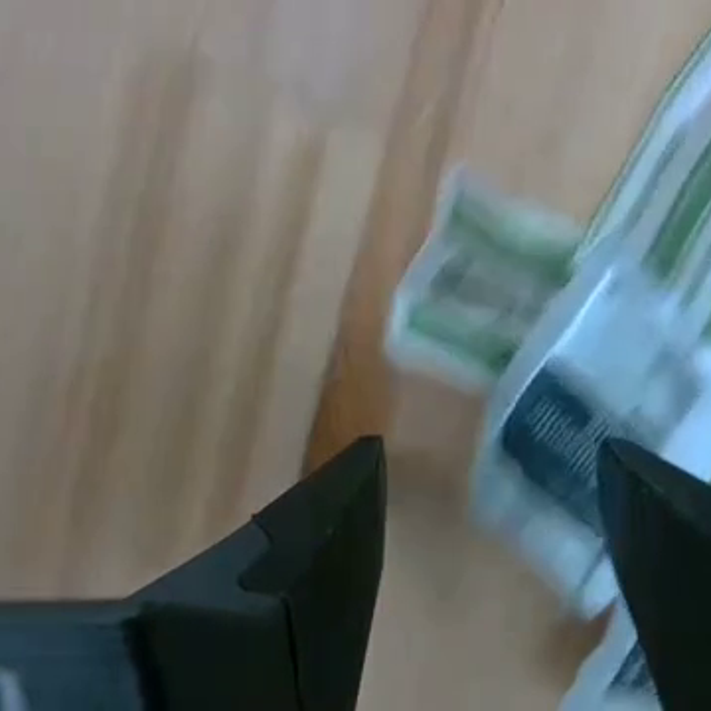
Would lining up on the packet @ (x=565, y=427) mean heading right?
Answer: yep
